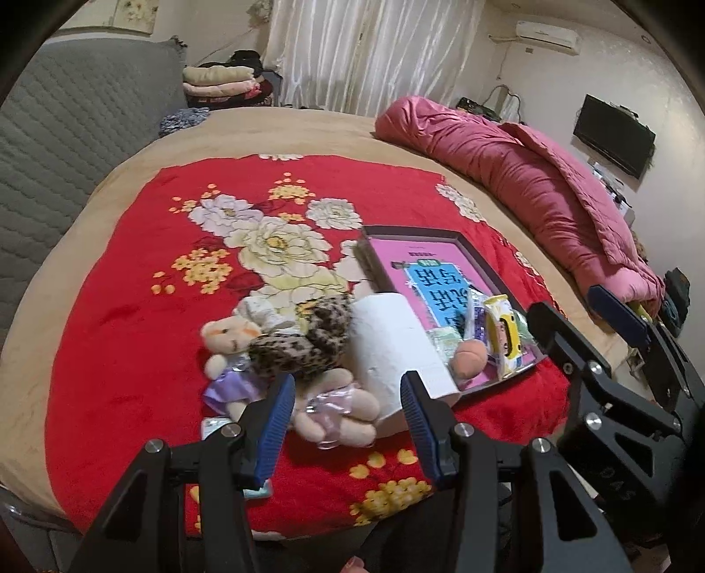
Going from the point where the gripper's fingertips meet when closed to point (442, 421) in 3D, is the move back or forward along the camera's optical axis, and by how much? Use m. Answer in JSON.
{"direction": "back", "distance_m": 0.048}

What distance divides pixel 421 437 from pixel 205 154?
2.938 feet

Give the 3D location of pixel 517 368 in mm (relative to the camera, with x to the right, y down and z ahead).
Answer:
(234, 84, 319)

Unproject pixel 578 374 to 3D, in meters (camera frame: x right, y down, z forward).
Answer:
(0.093, 0.027, 0.078)

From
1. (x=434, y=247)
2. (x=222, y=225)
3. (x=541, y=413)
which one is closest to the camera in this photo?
(x=541, y=413)

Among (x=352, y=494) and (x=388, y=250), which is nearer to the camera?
(x=352, y=494)

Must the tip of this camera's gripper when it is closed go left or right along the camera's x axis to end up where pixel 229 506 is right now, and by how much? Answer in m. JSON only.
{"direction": "left", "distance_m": 0.029}

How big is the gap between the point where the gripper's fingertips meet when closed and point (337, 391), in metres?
0.096

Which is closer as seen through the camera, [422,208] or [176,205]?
[176,205]

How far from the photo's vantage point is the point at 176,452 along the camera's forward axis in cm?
6.6

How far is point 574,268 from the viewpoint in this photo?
1.829 ft

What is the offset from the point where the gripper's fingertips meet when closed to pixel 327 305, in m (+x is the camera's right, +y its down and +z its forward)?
(-0.019, -0.037, 0.100)

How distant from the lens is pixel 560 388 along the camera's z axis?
323 mm

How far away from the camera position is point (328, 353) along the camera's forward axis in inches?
8.54

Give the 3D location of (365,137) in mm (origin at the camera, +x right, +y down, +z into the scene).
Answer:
(73, -778, 1060)

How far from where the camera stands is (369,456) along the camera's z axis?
231mm

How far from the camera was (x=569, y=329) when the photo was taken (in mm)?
89

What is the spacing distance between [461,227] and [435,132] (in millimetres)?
659

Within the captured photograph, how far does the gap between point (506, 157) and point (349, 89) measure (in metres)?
2.258

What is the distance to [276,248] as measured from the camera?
1.342 ft

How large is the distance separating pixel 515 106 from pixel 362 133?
251.9 centimetres

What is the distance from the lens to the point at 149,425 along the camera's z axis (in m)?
0.194

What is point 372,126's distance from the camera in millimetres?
1264

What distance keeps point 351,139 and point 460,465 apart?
1.185 meters

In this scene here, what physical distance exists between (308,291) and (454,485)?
1.015 ft

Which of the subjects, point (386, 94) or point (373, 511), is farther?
point (386, 94)

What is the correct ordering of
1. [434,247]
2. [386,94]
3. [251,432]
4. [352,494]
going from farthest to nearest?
[386,94]
[434,247]
[352,494]
[251,432]
